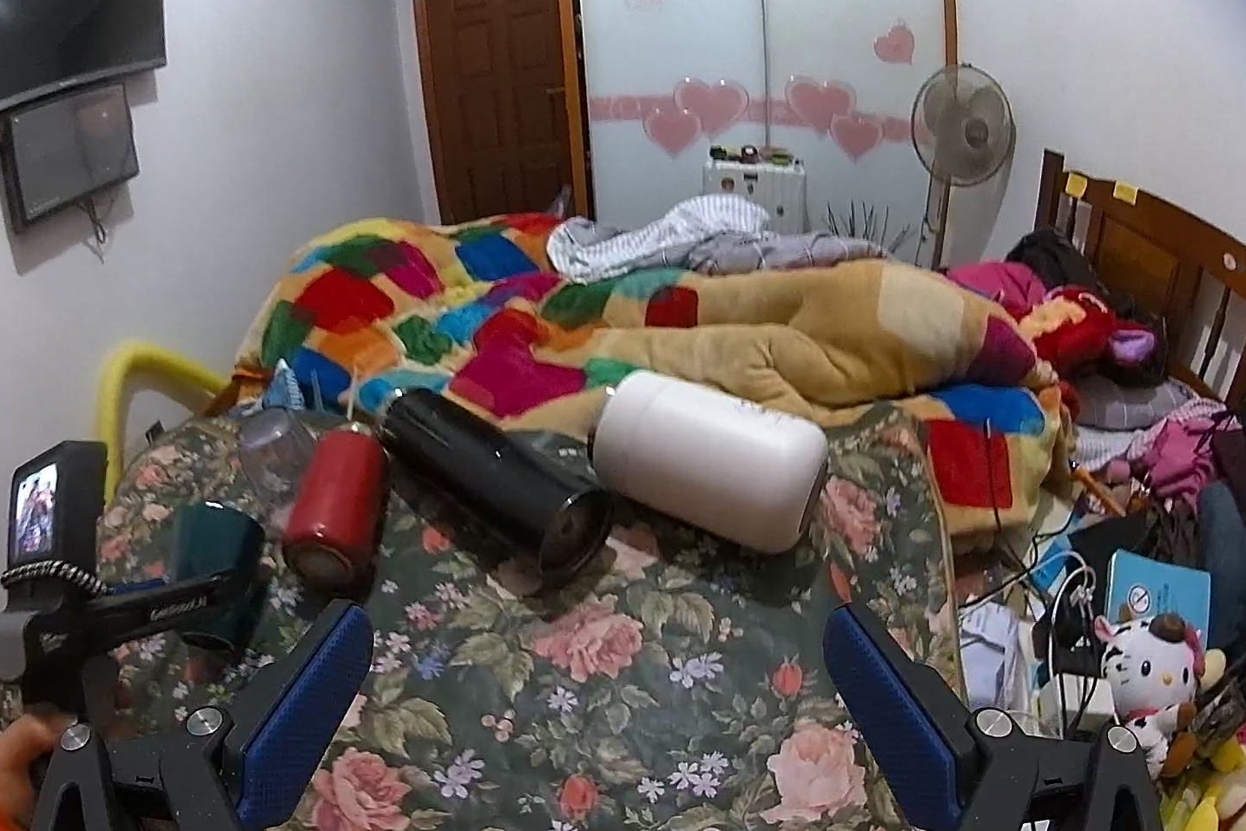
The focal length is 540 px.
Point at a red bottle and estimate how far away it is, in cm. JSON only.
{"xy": [332, 532], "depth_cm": 29.3}
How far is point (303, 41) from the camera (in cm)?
138.8
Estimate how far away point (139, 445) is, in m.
1.06
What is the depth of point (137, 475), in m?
0.51
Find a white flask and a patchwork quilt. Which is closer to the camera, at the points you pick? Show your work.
White flask: pixel (737, 469), depth ≈ 28.0 cm
Patchwork quilt: pixel (467, 313), depth ≈ 85.7 cm
Depths: 28.0 < 85.7
Closer: white flask
